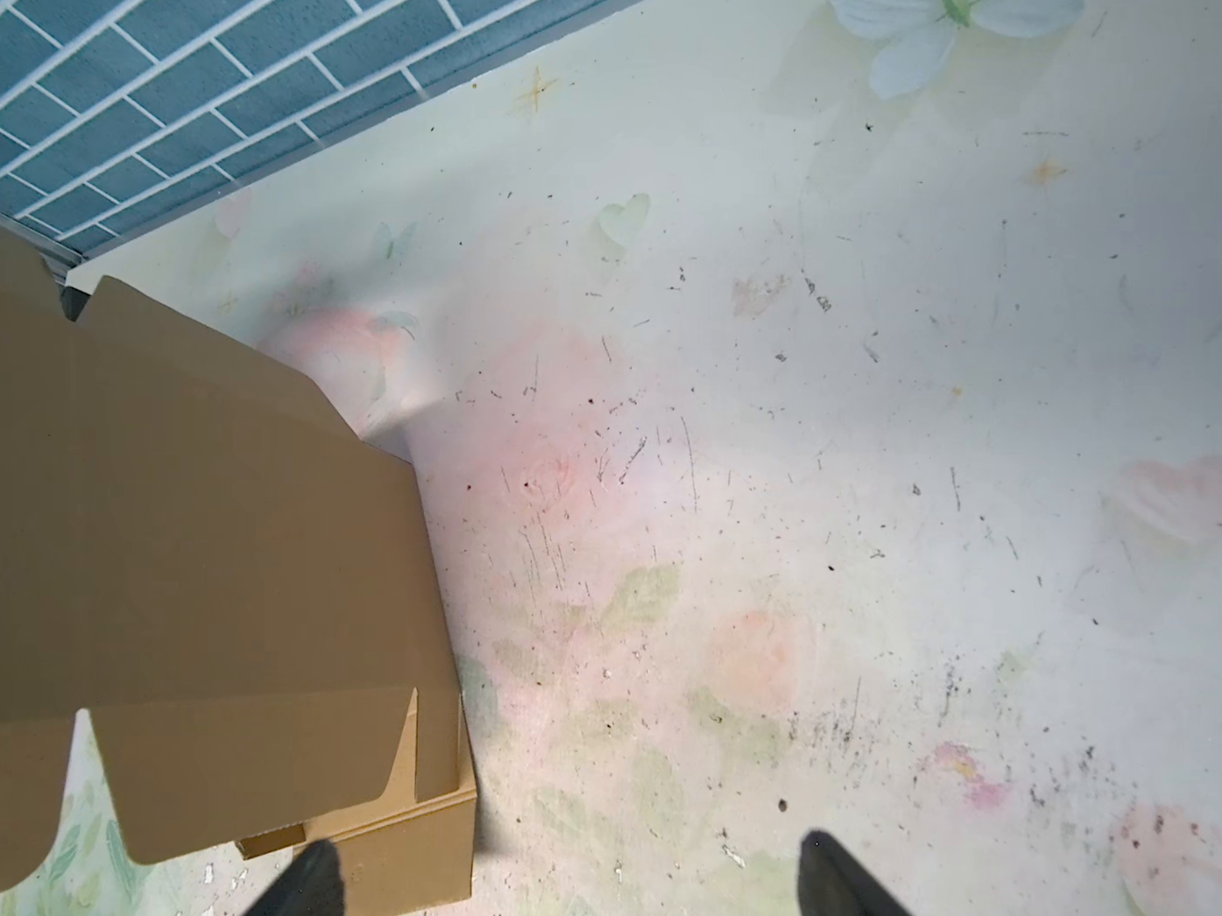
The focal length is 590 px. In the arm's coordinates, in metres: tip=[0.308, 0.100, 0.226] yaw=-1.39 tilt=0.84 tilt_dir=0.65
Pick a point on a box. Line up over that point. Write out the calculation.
Box: pixel (140, 524)
Spot straight below the gripper: (764, 753)
Gap right in the picture ≈ -0.185 m
Gap up in the picture ≈ 0.085 m
Picture right, in the arm's axes = (cos(yaw), sin(yaw)) = (cos(-1.39), sin(-1.39)) = (0.180, -0.984)
Picture up, in the arm's axes = (-sin(yaw), cos(yaw)) = (0.984, 0.180)
Move = gap right × picture right + gap up × picture up = -0.185 × (0.180, -0.984) + 0.085 × (0.984, 0.180) = (0.050, 0.197) m
Target = tip + move = (0.308, 0.100) + (0.050, 0.197) = (0.358, 0.297) m
Length of the move = √(0.050² + 0.197²) = 0.203 m
Lined up before the move (within 0.02 m)? 0.203 ≥ 0.02, so no
